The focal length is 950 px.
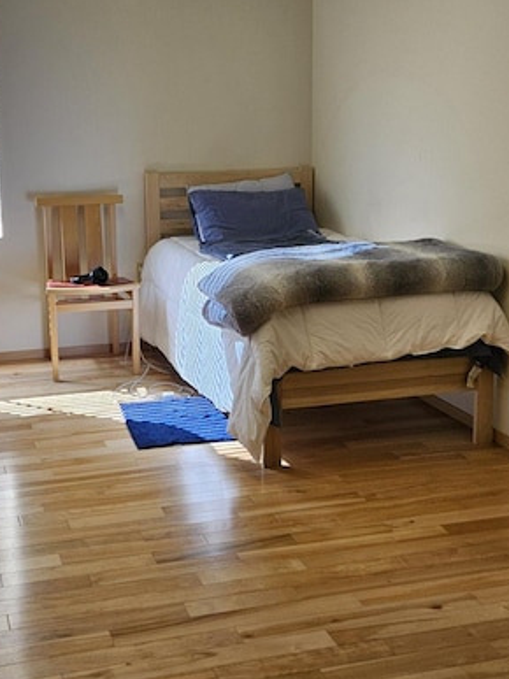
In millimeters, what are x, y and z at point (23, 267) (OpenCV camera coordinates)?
(-1275, -400, 5184)

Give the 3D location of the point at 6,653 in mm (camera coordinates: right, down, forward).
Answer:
(-648, 811, 2517)

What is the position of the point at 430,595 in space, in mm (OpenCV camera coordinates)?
(501, 728, 2840)

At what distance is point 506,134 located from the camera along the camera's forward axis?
12.5 ft

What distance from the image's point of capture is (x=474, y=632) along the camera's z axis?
2.65 m

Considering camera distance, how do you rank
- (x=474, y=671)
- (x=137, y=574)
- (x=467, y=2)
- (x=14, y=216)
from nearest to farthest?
(x=474, y=671)
(x=137, y=574)
(x=467, y=2)
(x=14, y=216)

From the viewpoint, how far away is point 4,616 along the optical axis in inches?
106

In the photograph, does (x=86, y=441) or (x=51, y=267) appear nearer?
(x=86, y=441)

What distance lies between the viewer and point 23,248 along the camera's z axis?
5164 mm

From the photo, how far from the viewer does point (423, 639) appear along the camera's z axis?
2.61 meters

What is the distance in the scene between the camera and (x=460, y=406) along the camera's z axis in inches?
172

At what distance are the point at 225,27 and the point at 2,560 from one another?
3426 millimetres

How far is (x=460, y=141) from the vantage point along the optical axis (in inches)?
162

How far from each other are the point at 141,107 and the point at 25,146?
683 millimetres

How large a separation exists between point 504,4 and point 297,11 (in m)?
1.93

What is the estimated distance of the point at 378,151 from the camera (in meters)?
4.87

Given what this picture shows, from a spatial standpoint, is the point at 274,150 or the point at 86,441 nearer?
the point at 86,441

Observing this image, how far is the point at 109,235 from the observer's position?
529 centimetres

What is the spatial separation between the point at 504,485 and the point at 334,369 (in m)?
0.76

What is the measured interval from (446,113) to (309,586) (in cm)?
228

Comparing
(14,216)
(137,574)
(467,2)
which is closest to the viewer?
(137,574)

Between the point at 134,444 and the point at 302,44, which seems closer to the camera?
the point at 134,444

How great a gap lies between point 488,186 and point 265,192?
1.56m
